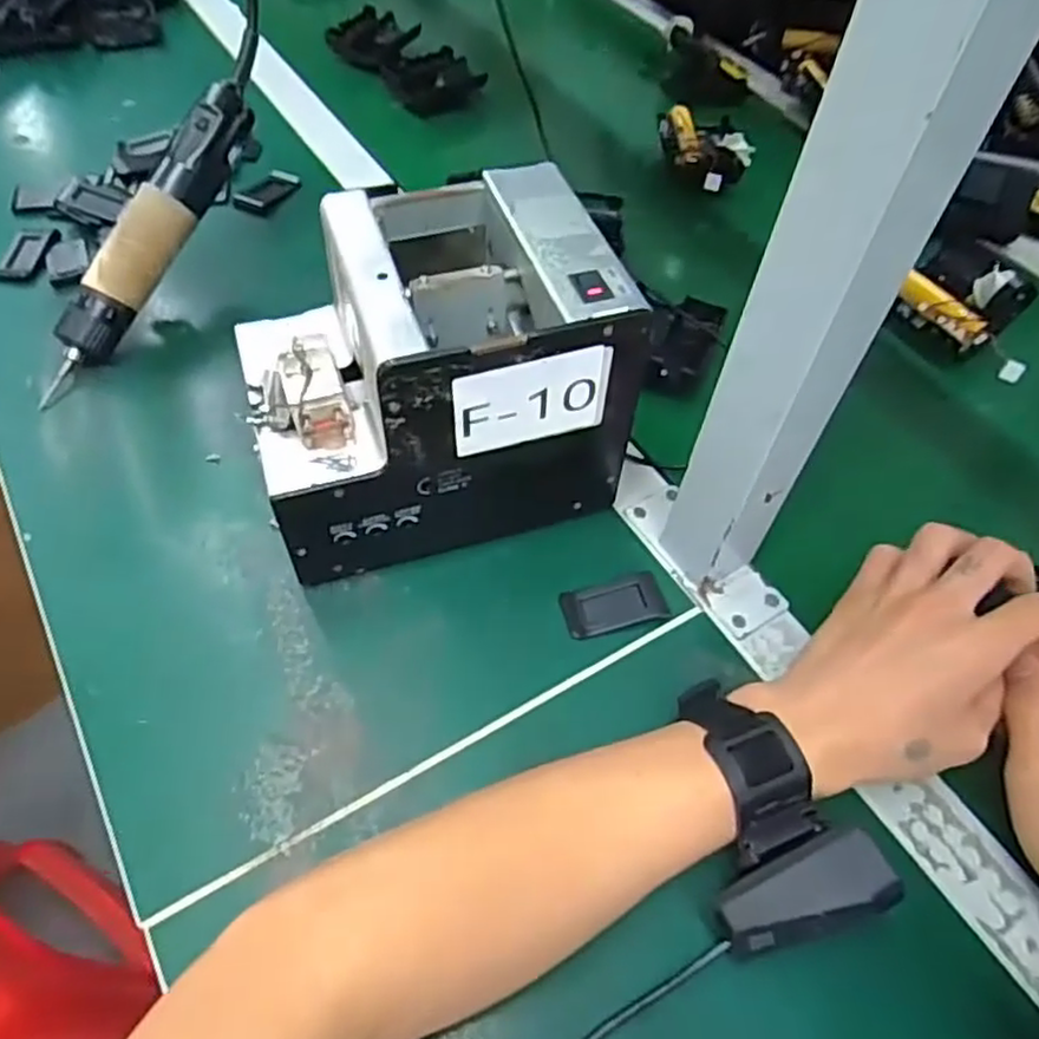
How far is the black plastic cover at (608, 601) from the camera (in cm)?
41.7
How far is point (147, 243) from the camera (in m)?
0.482
